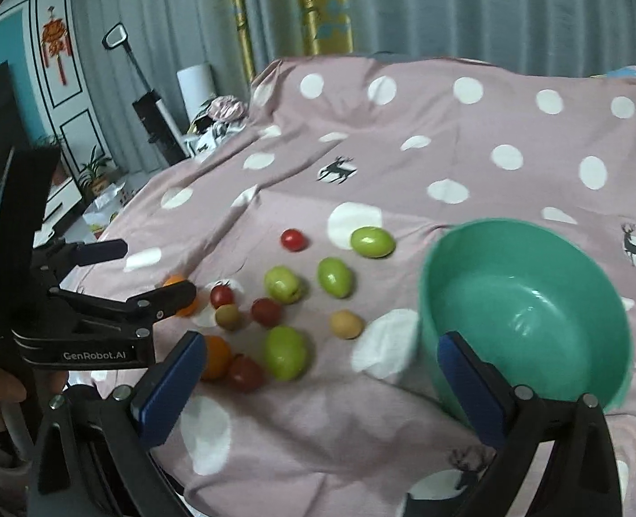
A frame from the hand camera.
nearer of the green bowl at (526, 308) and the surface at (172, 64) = green bowl at (526, 308)
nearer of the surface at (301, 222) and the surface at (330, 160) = surface at (301, 222)
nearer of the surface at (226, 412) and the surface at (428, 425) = surface at (428, 425)
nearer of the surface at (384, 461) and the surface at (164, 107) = surface at (384, 461)
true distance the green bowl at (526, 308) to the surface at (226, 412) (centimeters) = 30.0
